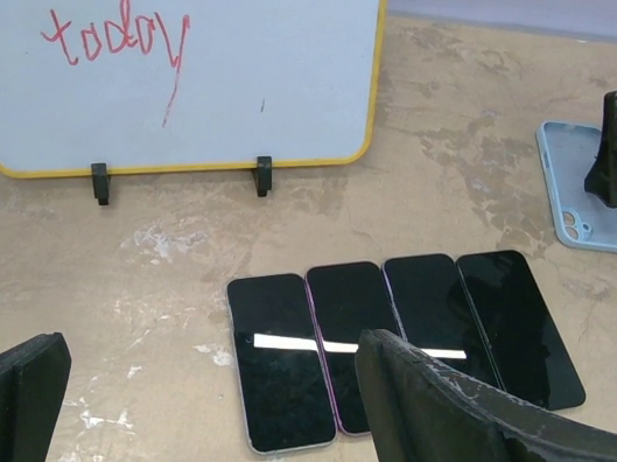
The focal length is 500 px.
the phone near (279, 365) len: 143 mm
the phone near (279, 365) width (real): 67 mm
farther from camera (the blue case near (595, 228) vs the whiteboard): The blue case
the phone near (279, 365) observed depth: 408 mm
